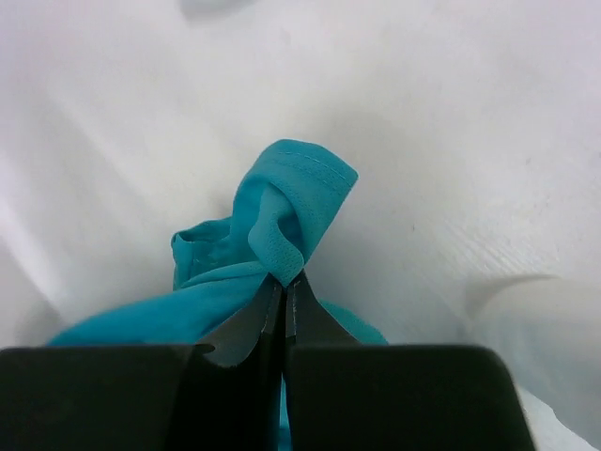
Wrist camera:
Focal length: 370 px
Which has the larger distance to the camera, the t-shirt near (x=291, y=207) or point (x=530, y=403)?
point (x=530, y=403)

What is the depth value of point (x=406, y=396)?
~31 millimeters

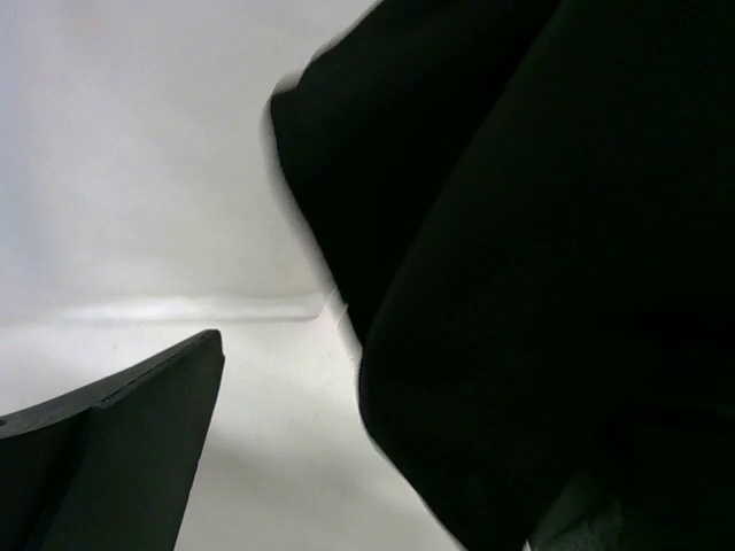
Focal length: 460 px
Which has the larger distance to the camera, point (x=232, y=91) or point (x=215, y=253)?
point (x=215, y=253)

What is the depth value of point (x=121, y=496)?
~88 millimeters

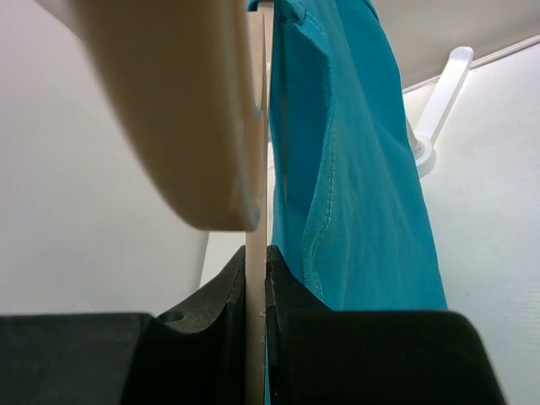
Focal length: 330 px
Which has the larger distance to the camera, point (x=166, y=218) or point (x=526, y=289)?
point (x=166, y=218)

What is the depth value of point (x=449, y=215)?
~430 millimeters

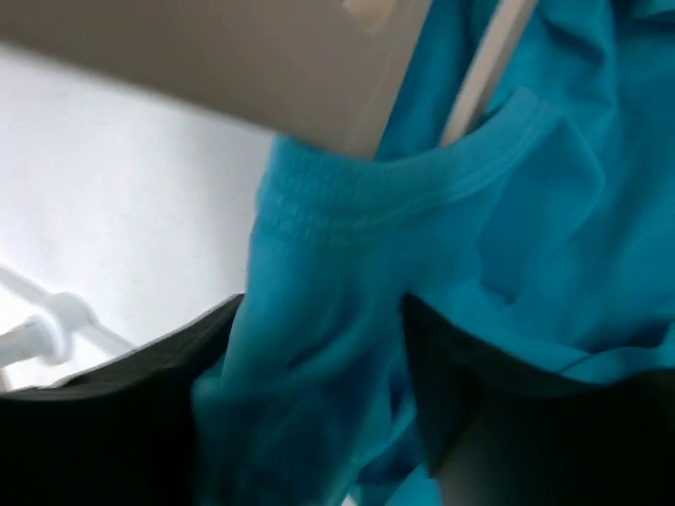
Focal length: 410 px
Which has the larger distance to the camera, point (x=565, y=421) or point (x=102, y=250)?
point (x=102, y=250)

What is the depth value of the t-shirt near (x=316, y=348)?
~115 millimeters

